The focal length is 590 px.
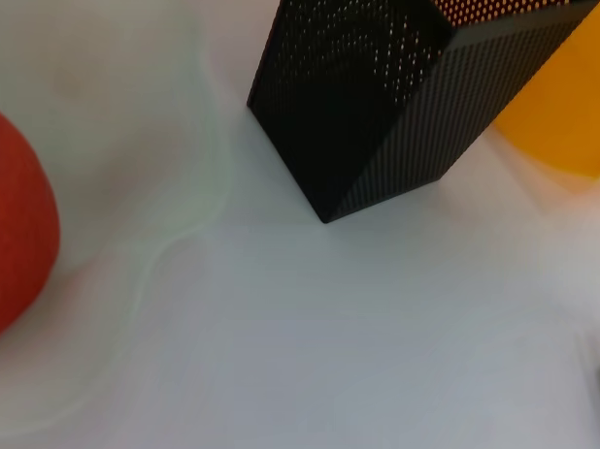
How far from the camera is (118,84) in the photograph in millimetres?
242

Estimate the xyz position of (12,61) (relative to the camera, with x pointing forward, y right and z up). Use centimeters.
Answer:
(23.6, -11.4, 6.5)

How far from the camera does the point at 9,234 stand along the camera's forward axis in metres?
0.159

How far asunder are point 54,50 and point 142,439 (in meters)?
0.153

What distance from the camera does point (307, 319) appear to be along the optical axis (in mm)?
231

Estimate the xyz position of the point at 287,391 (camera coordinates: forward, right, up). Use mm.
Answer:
(214, -4, -60)

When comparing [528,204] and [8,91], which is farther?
[528,204]

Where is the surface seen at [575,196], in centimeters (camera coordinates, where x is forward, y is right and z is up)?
(31.6, 14.4, 1.5)

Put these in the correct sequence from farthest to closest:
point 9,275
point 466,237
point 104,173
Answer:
1. point 466,237
2. point 104,173
3. point 9,275

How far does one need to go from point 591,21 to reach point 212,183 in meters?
0.173

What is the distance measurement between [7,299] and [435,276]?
0.558ft

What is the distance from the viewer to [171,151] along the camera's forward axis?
240 mm

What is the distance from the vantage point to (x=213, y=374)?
0.683ft

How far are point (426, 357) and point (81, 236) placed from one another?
0.460ft

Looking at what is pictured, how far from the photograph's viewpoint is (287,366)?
0.219 metres

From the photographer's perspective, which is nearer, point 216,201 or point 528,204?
point 216,201

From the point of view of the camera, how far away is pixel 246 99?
27.7 cm

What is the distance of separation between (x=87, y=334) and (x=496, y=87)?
0.549ft

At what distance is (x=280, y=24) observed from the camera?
0.748ft

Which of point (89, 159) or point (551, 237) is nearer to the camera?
point (89, 159)

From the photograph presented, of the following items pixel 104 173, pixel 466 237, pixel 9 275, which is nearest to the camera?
pixel 9 275

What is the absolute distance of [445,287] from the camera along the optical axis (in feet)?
0.852

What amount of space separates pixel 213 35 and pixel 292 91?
7.6 cm
